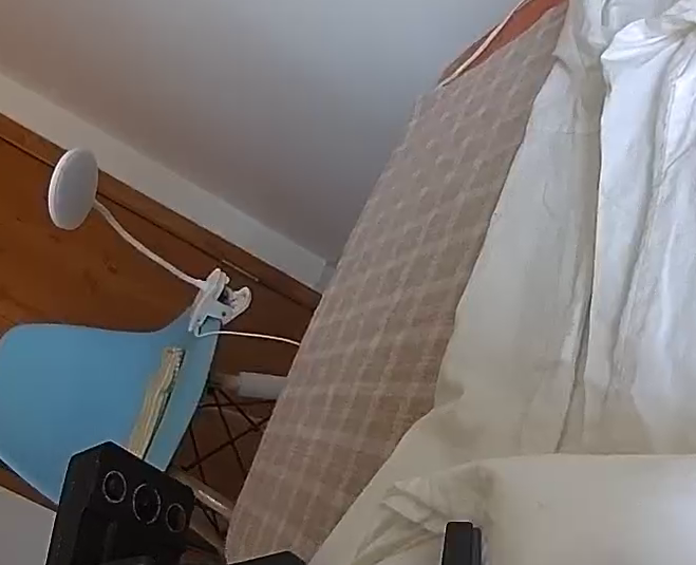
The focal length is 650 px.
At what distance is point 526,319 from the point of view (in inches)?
11.44

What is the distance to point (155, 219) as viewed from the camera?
72.79 inches

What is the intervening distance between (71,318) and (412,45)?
1.04m

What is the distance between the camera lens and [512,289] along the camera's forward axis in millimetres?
315

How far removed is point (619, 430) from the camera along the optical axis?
20.4 centimetres

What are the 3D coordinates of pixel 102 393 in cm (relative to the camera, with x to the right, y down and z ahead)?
(-47.2, 19.4, 117.1)

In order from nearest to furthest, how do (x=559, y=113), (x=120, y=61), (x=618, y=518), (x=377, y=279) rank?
1. (x=618, y=518)
2. (x=559, y=113)
3. (x=377, y=279)
4. (x=120, y=61)

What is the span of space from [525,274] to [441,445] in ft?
0.31

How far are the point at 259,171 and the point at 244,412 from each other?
0.68 metres

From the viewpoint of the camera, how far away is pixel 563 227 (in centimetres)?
30.9

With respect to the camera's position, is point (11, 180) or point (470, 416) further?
point (11, 180)

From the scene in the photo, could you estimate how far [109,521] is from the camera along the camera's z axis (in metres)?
0.23

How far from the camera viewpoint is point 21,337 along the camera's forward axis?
4.128 feet

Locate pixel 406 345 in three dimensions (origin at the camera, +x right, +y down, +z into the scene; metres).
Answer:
(0.041, 0.045, 0.466)

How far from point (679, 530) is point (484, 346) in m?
0.20

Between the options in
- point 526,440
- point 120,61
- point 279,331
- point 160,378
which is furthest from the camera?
point 279,331

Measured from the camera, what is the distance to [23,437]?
3.676 ft

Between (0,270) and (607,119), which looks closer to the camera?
(607,119)

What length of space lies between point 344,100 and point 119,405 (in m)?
0.68

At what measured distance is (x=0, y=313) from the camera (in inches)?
54.51

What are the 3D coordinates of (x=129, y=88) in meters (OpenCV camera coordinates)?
(-0.550, -0.482, 1.504)

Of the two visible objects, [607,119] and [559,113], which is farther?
[559,113]

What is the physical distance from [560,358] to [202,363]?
0.85m
